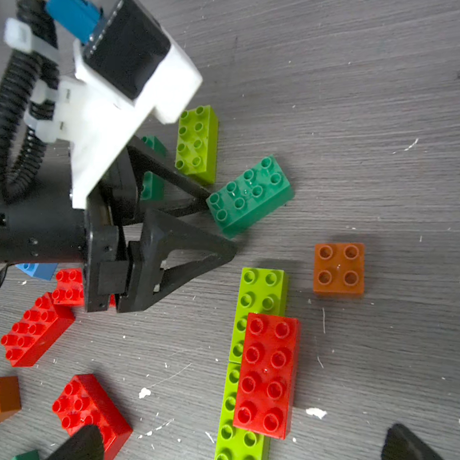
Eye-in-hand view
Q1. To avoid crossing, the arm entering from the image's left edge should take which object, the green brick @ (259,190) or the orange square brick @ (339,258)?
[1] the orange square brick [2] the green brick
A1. 2

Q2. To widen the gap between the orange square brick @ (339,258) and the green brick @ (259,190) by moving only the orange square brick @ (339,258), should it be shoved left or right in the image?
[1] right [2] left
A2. 1

